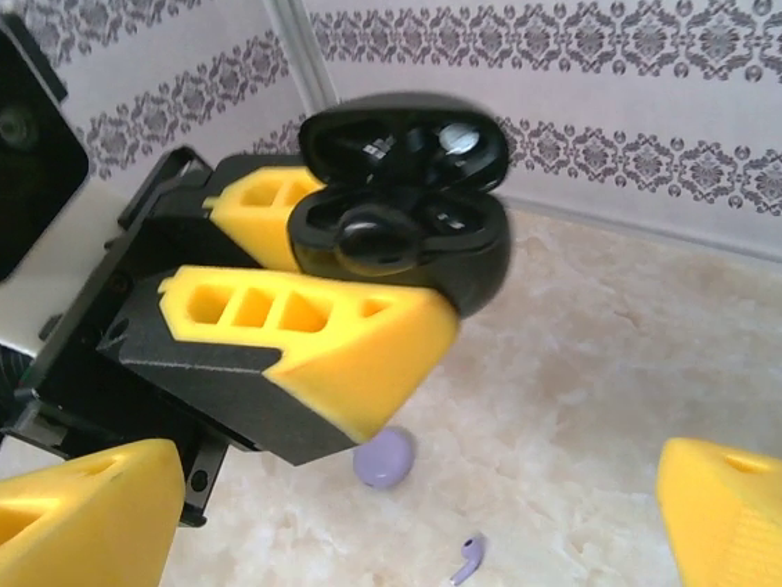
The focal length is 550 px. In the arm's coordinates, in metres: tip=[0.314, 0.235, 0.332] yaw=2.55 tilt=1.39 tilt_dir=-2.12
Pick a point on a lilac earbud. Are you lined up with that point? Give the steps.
Lilac earbud: pixel (468, 555)
Where the gripper would land if lowered vertically: below the picture
Offset right in the picture ≈ -0.041 m
Offset up in the picture ≈ 0.128 m
Picture right, in the arm's axes = (cos(yaw), sin(yaw)) = (cos(2.55), sin(2.55)) = (-0.830, 0.558)
Picture up, in the arm's axes = (-sin(yaw), cos(yaw)) = (-0.558, -0.830)
Move = offset right · picture right + offset up · picture up = -0.041 · (-0.830, 0.558) + 0.128 · (-0.558, -0.830) = (-0.037, -0.129) m
Target = tip + move = (0.314, 0.235) + (-0.037, -0.129) = (0.277, 0.106) m
Distance to move = √((-0.037)² + (-0.129)²) = 0.134 m
Lined up (within 0.02 m)? 0.134 ≥ 0.02, so no
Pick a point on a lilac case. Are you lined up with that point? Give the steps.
Lilac case: pixel (385, 456)
Where the gripper would land if lowered vertically: below the picture
Offset right in the picture ≈ -0.101 m
Offset up in the picture ≈ 0.210 m
Picture right, in the arm's axes = (cos(yaw), sin(yaw)) = (cos(2.55), sin(2.55)) = (-0.830, 0.558)
Picture up, in the arm's axes = (-sin(yaw), cos(yaw)) = (-0.558, -0.830)
Move = offset right · picture right + offset up · picture up = -0.101 · (-0.830, 0.558) + 0.210 · (-0.558, -0.830) = (-0.033, -0.231) m
Target = tip + move = (0.314, 0.235) + (-0.033, -0.231) = (0.281, 0.004) m
Distance to move = √((-0.033)² + (-0.231)²) = 0.233 m
Lined up (within 0.02 m)? 0.233 ≥ 0.02, so no
